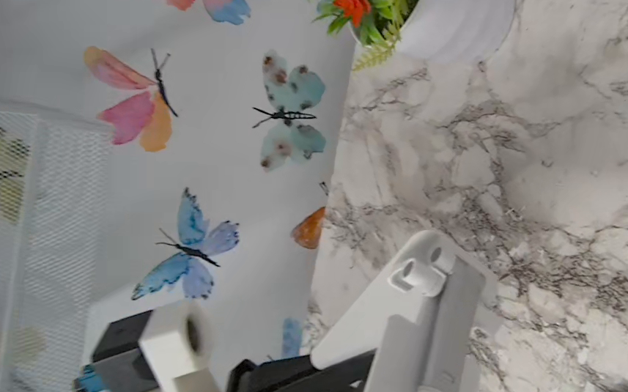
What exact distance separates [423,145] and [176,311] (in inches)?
13.17

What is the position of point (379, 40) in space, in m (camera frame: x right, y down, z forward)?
(0.054, -0.115, 0.395)

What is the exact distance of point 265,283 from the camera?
30.67 inches

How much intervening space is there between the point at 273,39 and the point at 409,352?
0.557 metres

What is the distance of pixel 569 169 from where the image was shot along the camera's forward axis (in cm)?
36.3

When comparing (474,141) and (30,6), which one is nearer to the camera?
(474,141)

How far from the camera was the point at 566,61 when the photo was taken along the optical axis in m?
0.375

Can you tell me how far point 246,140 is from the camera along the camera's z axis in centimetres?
72.5

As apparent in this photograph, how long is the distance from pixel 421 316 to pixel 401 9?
0.225 meters

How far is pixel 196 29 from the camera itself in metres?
0.671

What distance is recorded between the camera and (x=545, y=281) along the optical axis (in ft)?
1.224

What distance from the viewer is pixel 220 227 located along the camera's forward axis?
28.88 inches

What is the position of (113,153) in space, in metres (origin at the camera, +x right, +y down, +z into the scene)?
(-0.217, -0.045, 0.665)

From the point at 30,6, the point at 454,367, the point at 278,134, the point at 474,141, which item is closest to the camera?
the point at 454,367

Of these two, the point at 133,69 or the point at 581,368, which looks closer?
the point at 581,368

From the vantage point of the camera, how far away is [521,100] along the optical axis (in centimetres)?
41.4

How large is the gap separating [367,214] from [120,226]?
293 mm

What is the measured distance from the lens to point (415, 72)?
558 mm

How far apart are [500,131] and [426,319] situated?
256 millimetres

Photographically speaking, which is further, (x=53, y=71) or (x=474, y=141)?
(x=53, y=71)

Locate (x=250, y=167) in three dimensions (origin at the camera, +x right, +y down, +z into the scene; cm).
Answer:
(-7.6, -3.6, 73.5)

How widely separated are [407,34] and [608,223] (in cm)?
20.7

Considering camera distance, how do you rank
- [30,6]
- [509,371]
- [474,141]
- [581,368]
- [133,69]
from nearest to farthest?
[581,368]
[509,371]
[474,141]
[30,6]
[133,69]
